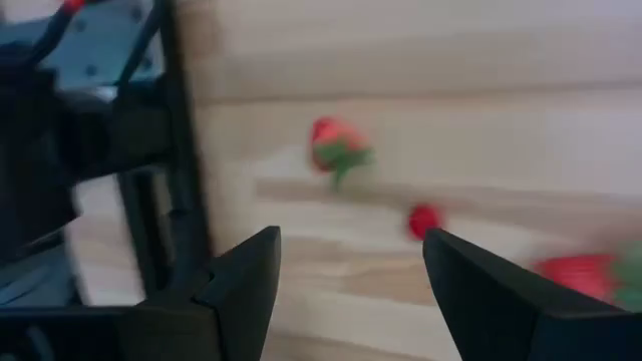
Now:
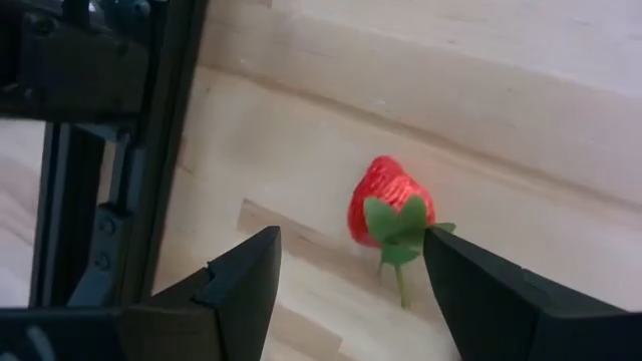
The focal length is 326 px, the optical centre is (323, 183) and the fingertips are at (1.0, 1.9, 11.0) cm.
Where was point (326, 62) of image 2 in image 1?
[269, 76]
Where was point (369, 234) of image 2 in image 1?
[320, 165]
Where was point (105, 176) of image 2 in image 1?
[163, 196]
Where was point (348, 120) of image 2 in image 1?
[297, 104]
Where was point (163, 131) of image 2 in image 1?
[188, 156]
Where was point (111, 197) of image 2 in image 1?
[173, 206]
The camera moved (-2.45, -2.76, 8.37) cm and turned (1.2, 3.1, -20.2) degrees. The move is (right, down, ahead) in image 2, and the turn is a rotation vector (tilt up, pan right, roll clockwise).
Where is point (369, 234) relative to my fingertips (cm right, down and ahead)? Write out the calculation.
Match in image 1: (320, 165)
Lens distortion: small
With the camera's turn undone = (320, 165) rotated by (-1.2, -3.1, 20.2) degrees = (308, 169)
Shift in y = 169 - 234 = -65 px
Pixels from centre = 169 - 183 = -14 px
Depth = (focal length * move down - pixels from centre * move ahead) / shift = (326 * (-2.76) - (-14) * 8.37) / (-65) = (-899.76 - (-117.18)) / (-65) = -782.58 / (-65) = 12.0 cm
Right of the camera = (x - centre x) * depth / focal length = (369 - 323) * 12.0 / 326 = 1.7 cm
Down from the camera = (y - centre y) * depth / focal length = (234 - 183) * 12.0 / 326 = 1.9 cm
From the fingertips = (right, down, depth) - fingertips = (1.7, 1.9, 12.0) - (1.0, 1.9, 11.0) = (0.7, 0.0, 1.0) cm
Would the fingertips close on that exact spot? maybe
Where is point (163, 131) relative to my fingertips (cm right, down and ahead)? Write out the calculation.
Match in image 1: (188, 156)
Lens distortion: small
With the camera's turn undone = (188, 156) rotated by (-1.2, -3.1, 20.2) degrees = (185, 113)
Shift in x = 185 - 163 = 22 px
Pixels from centre = 185 - 323 = -138 px
Depth = (focal length * move right - pixels from centre * move ahead) / shift = (326 * (-2.45) - (-138) * 8.37) / 22 = (-798.7 - (-1155.06)) / 22 = 356.36 / 22 = 16.2 cm
Right of the camera = (x - centre x) * depth / focal length = (163 - 323) * 16.2 / 326 = -8.0 cm
Down from the camera = (y - centre y) * depth / focal length = (131 - 183) * 16.2 / 326 = -2.6 cm
From the fingertips = (right, down, depth) - fingertips = (-8.0, -2.6, 16.2) - (1.0, 1.9, 11.0) = (-9.0, -4.5, 5.2) cm
Would the fingertips close on that exact spot? no
